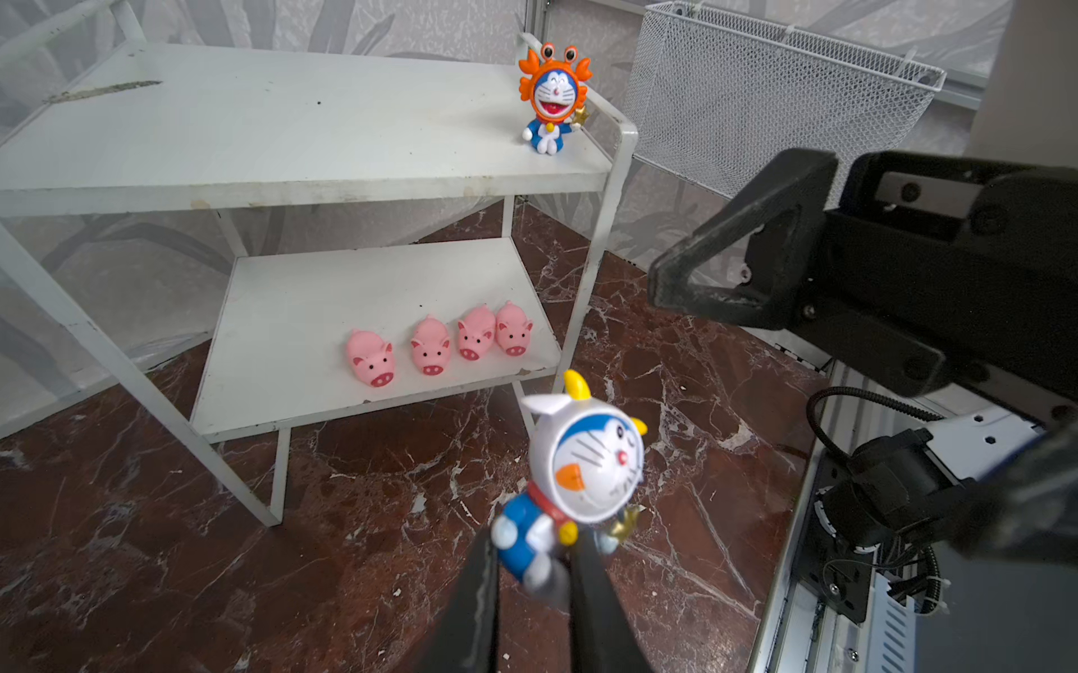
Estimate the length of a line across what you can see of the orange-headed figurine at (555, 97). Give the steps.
Actual size: about 3.7 cm
Opposite edges: (522, 99), (586, 97)
Size in pixels = sqrt((586 - 522)^2 + (99 - 97)^2) = 64 px
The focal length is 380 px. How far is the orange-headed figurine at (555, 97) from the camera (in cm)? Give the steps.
Depth = focal length * actual size / size in pixels = 380 * 3.7 / 64 = 22.0 cm
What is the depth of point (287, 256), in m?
0.396
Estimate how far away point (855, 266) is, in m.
0.142
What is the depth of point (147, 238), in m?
0.449
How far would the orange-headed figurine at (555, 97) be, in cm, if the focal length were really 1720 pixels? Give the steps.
Depth = focal length * actual size / size in pixels = 1720 * 3.7 / 64 = 99.4 cm
